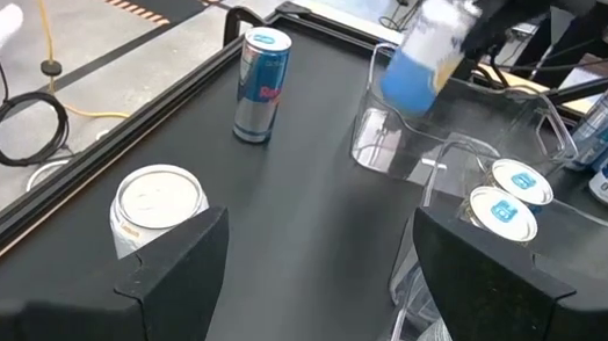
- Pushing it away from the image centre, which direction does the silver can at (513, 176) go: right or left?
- Right
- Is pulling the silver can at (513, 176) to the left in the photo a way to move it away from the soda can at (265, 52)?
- No
